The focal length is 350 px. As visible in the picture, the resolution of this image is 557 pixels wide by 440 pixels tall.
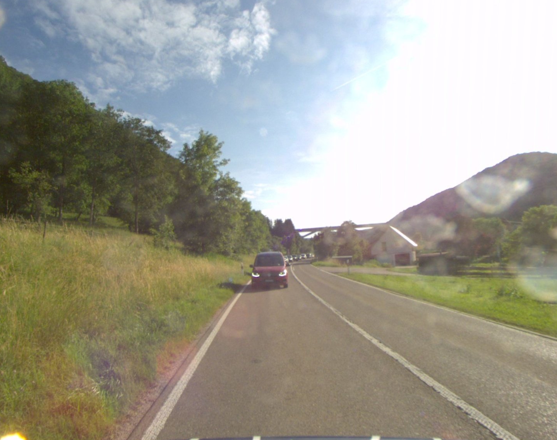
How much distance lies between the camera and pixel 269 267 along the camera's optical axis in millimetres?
17117

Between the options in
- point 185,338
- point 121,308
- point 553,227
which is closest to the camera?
point 185,338

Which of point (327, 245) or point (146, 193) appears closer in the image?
point (146, 193)

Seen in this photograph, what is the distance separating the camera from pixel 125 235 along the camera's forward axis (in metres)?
43.8

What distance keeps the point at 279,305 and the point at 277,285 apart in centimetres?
489

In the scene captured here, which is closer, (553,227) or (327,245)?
(553,227)

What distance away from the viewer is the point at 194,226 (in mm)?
36009

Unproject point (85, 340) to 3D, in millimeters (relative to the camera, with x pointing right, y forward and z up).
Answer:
(-3681, 6253, -2275)

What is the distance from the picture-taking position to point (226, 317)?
9566mm

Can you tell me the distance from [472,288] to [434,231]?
6345 cm

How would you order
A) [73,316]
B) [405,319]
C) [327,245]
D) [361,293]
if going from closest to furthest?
[73,316] < [405,319] < [361,293] < [327,245]

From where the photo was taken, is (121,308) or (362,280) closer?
(121,308)

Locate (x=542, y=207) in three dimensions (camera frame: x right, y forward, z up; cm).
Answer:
(3691, 5260, 151)

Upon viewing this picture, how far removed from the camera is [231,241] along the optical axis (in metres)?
42.2

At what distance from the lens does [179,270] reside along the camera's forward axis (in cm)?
1809

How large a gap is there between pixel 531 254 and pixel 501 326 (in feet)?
178

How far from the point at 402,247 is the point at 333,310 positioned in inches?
2772

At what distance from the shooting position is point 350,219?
66.8m

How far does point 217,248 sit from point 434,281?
849 inches

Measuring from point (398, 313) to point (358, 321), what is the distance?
4.70 ft

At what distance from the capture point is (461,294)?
53.1ft

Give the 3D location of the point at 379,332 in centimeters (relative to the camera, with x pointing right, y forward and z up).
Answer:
(210, 727, -236)

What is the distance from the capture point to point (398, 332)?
23.7ft
